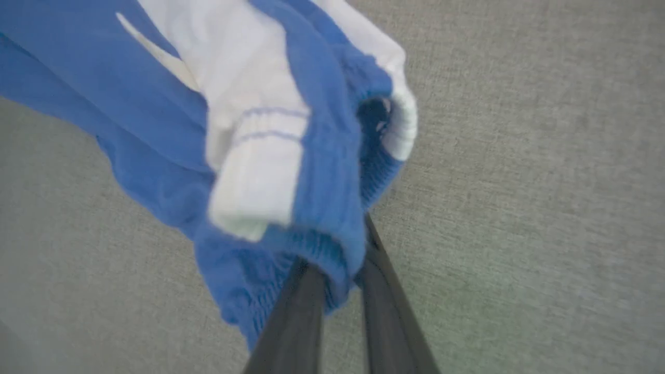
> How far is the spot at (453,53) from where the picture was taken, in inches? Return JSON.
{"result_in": 4.4}
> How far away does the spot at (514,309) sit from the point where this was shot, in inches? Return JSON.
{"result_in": 3.9}
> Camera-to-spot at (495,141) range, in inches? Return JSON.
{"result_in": 4.1}
